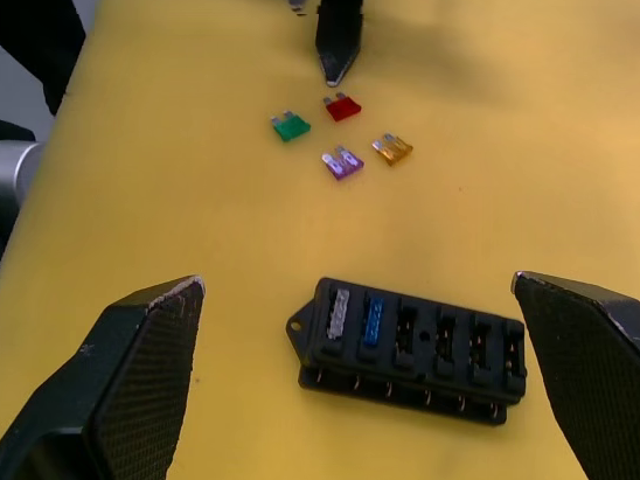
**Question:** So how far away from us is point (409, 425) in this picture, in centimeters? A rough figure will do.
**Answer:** 20

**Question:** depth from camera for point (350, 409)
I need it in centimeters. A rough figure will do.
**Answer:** 20

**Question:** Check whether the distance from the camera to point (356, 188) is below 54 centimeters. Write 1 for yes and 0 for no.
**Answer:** 1

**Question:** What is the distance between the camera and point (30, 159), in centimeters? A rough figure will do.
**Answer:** 34

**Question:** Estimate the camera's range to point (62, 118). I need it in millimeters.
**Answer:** 247

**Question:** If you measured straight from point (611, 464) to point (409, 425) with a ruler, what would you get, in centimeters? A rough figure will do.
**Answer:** 13

